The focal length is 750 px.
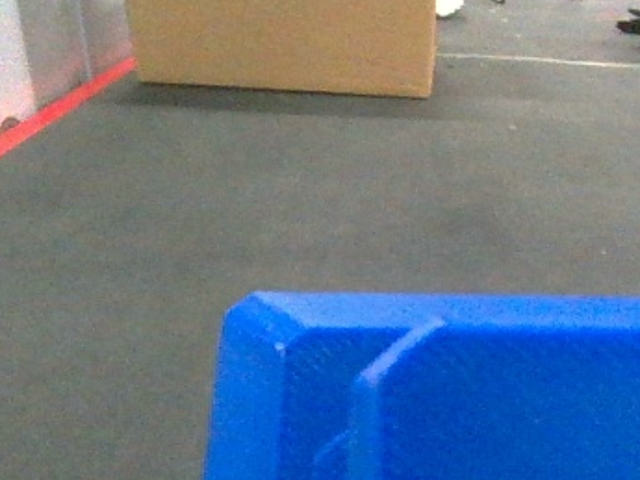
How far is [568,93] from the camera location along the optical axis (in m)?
1.25

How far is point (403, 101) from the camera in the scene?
1177 millimetres

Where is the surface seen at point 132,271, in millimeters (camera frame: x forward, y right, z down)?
(652, -157, 28)

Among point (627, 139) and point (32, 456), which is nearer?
point (32, 456)

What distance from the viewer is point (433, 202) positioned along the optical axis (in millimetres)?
793

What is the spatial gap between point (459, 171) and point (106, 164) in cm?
40.6

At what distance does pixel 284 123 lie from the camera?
1062 millimetres

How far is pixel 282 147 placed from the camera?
3.168ft

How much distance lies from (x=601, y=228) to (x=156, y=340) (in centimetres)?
44.5

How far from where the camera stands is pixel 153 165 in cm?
89.8

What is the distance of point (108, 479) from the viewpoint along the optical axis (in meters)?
0.41

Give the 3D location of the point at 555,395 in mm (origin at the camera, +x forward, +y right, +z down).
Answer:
(62, 20, 13)

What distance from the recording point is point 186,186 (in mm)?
840

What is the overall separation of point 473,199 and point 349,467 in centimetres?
76.4

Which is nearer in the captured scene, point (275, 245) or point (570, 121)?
point (275, 245)

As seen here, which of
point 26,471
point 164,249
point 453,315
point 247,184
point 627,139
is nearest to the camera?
point 453,315

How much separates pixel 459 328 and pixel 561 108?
3.851 feet

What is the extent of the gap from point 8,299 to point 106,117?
52.1 cm

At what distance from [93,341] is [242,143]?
0.47m

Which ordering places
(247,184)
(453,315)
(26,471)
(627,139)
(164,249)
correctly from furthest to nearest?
1. (627,139)
2. (247,184)
3. (164,249)
4. (26,471)
5. (453,315)

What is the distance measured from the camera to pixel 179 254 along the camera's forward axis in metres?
0.68

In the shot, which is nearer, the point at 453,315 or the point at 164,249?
the point at 453,315

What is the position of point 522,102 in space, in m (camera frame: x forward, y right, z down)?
(1.181, 0.316, -0.213)
